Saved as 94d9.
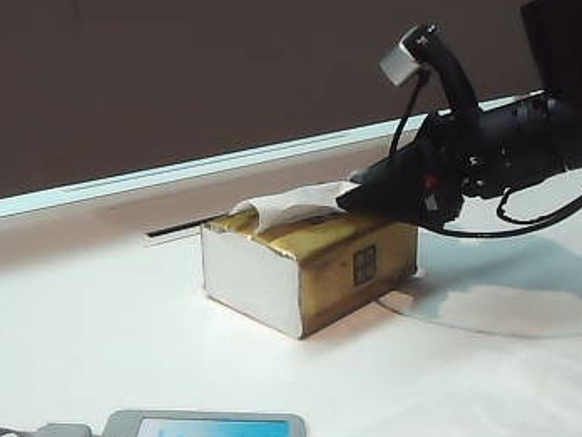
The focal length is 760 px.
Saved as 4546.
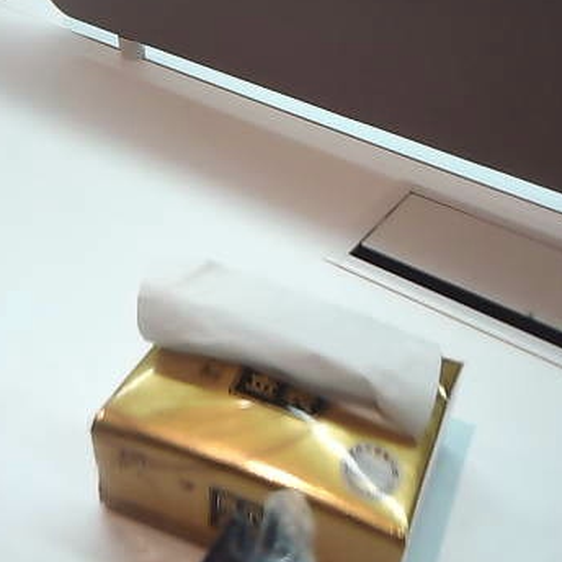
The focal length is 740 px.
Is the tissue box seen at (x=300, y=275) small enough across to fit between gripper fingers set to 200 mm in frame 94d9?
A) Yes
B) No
A
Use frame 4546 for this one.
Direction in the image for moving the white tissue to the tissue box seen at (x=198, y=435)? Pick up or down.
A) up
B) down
B
